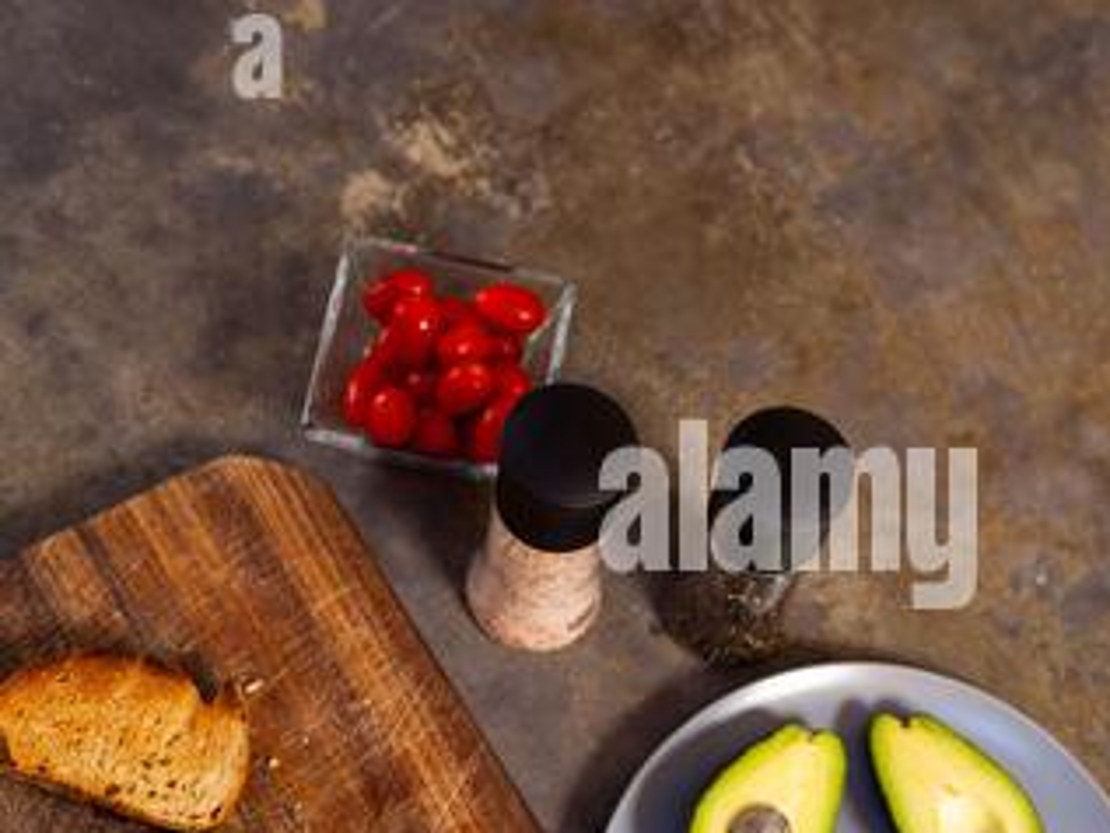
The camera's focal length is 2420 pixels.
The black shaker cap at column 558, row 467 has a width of 0.053 meters.
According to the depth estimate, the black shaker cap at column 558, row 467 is 1.023 meters from the camera.
